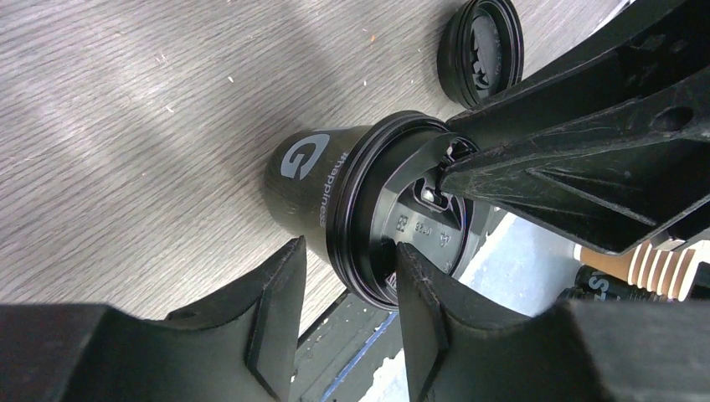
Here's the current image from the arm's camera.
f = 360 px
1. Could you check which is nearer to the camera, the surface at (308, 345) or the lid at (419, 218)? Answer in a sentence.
The lid at (419, 218) is nearer the lens.
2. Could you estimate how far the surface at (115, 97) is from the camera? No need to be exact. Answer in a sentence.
I'd estimate 16 centimetres.
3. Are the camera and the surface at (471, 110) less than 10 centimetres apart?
No.
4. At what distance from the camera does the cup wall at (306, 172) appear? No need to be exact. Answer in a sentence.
It's about 16 centimetres away.
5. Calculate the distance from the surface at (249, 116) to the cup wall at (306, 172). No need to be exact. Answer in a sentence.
I get 6 centimetres.
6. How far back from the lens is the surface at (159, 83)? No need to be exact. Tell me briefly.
Depth: 17 centimetres.
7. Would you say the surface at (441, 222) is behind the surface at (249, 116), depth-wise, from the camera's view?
No.
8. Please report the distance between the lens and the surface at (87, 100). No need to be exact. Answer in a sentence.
It's roughly 15 centimetres from the lens.
